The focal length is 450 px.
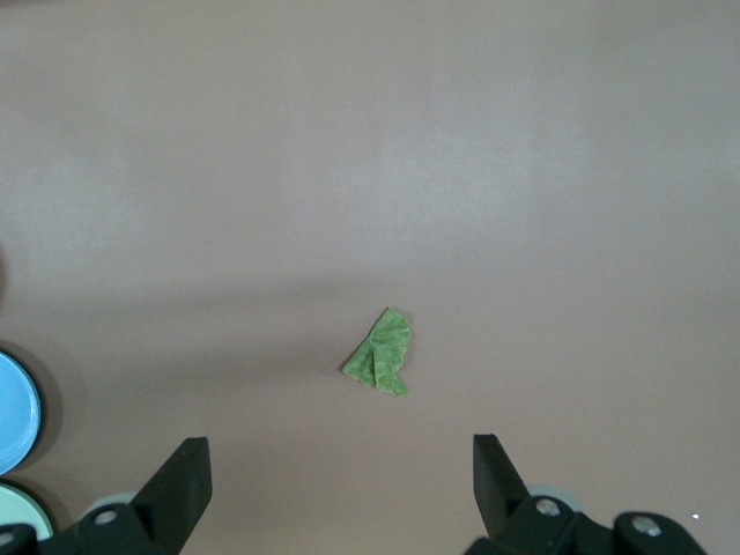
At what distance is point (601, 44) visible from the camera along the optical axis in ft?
1.881

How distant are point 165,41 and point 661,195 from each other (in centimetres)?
68.5

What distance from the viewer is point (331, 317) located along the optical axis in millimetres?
614

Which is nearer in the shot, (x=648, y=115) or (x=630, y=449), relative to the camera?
(x=648, y=115)

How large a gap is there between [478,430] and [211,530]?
415 millimetres

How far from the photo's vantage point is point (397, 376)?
62.0 centimetres

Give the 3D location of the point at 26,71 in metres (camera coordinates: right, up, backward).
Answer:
(-0.451, 0.271, -0.578)

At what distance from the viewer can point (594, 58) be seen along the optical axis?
0.575 metres

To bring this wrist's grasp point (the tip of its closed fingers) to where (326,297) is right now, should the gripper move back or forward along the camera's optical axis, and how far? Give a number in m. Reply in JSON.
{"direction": "forward", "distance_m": 0.447}

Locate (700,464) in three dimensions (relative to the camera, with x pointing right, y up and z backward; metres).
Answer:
(0.471, -0.266, -0.637)

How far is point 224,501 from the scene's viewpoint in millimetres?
643

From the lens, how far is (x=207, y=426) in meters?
0.631

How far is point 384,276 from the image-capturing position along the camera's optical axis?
608mm

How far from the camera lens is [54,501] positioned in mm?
644

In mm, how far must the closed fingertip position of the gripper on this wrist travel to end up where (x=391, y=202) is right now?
463

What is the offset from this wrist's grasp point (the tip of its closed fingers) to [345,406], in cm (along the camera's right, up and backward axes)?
(-2.8, -11.9, -46.4)

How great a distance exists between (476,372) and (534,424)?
0.373 feet

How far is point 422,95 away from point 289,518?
2.033 feet

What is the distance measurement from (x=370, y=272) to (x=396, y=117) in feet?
0.677

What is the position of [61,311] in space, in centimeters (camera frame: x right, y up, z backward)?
(-43.0, -4.5, -61.3)

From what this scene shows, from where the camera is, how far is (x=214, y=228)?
0.600m

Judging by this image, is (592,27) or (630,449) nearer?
(592,27)

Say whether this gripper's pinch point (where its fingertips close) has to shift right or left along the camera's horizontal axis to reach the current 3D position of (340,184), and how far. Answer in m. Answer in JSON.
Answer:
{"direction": "left", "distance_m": 0.032}

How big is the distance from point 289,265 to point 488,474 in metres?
0.504
